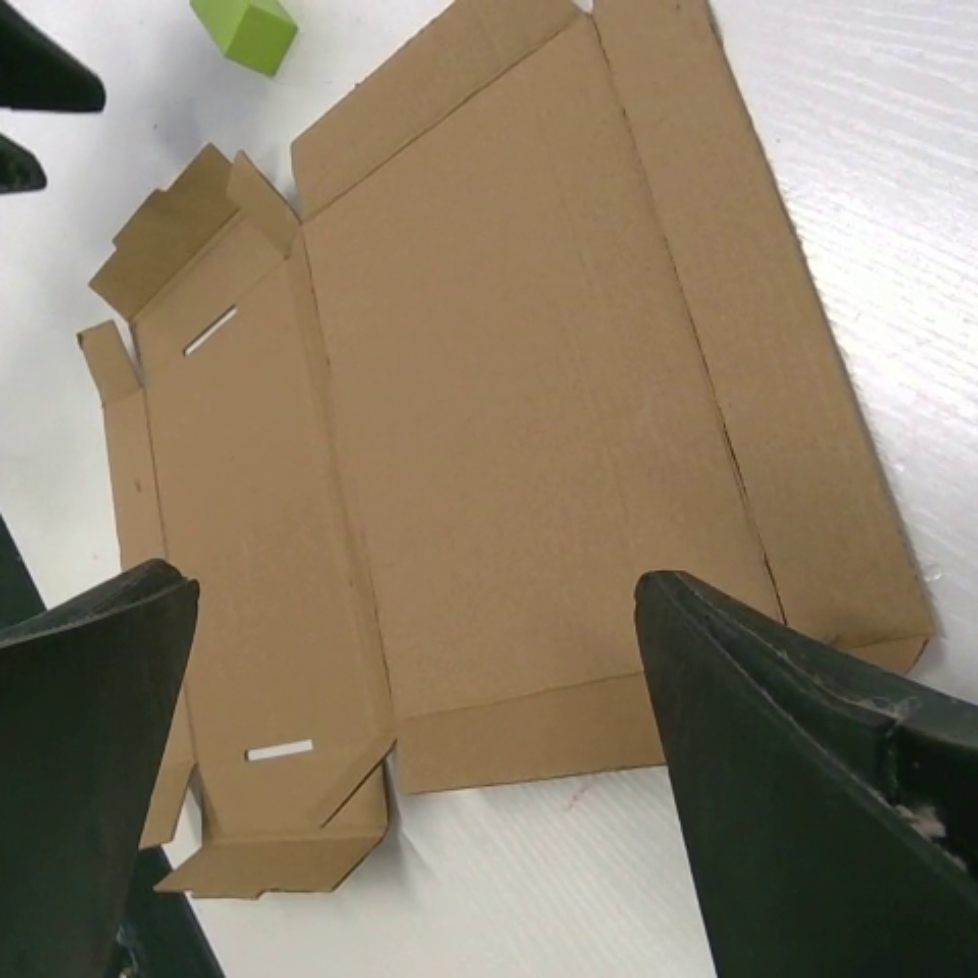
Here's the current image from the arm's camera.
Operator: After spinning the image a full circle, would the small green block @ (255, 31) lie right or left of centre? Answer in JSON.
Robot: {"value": "left"}
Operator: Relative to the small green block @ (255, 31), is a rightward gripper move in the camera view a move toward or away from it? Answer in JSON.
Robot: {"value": "away from"}
